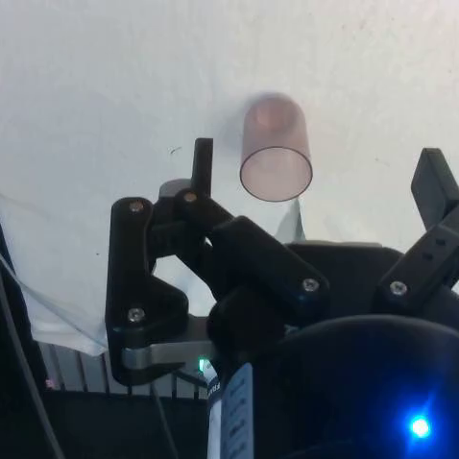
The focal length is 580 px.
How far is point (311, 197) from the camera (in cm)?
68.5
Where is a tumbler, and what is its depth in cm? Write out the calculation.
Pixel: (275, 148)
Opposite edges: (242, 148), (308, 148)
Apparent size = 308 − 242 = 66 px
True size ≈ 6.2 cm
Distance from the camera = focal length × true size ÷ apparent size = 580 × 6.2 ÷ 66 = 54.5 cm
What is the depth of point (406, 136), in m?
0.619
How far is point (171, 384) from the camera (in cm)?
100.9
